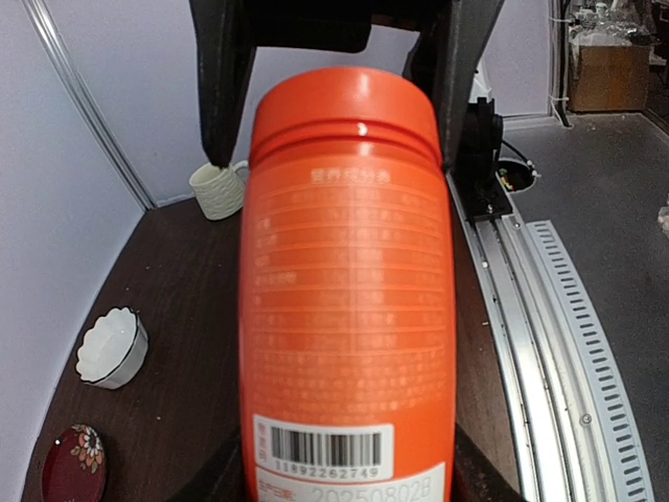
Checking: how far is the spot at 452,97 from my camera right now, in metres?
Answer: 0.090 m
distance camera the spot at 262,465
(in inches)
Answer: 2.4 in
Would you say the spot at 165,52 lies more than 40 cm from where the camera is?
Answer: yes
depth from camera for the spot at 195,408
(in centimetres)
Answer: 38.4 cm
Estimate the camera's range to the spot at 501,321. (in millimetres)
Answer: 367 mm
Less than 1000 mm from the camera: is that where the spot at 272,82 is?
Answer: yes
